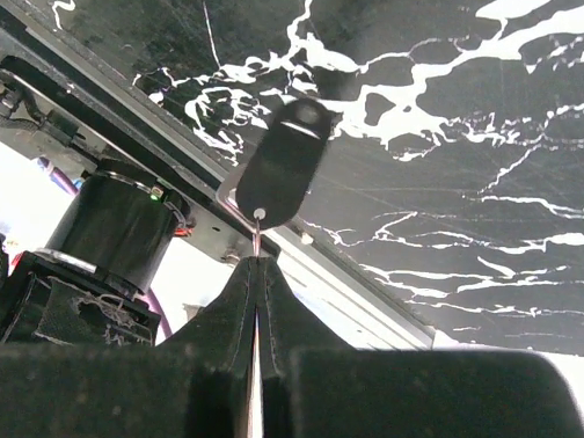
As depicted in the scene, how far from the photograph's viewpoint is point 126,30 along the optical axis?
0.526ft

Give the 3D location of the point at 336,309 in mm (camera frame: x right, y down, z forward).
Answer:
(38, 79, 403)

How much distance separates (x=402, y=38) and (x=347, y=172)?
0.077 m

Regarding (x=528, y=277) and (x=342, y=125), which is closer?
(x=342, y=125)

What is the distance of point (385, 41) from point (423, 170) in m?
0.064

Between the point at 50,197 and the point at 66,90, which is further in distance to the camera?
the point at 50,197

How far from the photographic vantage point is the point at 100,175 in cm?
25.1

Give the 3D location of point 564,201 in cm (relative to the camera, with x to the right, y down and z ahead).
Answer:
(9.9, -0.7, 17.1)

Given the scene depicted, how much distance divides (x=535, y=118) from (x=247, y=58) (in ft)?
0.307

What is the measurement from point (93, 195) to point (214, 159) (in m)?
0.074

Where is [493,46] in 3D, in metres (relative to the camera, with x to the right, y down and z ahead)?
(0.054, -0.046, 0.123)

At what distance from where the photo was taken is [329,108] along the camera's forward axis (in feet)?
0.540

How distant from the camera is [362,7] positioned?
0.405 feet

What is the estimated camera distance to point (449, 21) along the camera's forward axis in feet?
0.393

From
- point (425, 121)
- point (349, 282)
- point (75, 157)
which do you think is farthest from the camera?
point (349, 282)

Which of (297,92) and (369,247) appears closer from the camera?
(297,92)

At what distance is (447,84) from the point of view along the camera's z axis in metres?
0.139

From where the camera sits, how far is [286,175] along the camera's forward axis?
155mm

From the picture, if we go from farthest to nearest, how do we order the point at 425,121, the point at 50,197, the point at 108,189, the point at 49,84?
the point at 50,197 > the point at 108,189 > the point at 49,84 > the point at 425,121

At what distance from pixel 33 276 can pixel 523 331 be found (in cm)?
28.8

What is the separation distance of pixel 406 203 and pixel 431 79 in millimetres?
77

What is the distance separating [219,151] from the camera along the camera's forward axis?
21.7 cm

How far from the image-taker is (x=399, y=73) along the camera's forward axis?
14.1 cm
